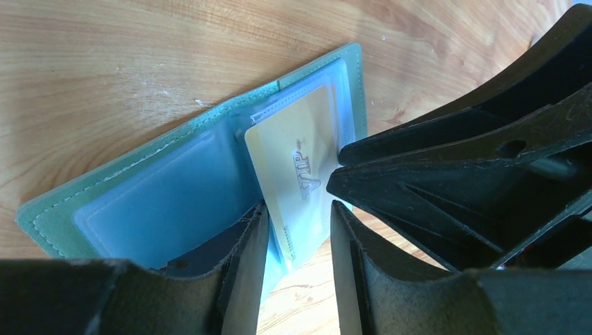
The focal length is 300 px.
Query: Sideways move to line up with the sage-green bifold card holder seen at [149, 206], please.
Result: 5.5 centimetres to the left.
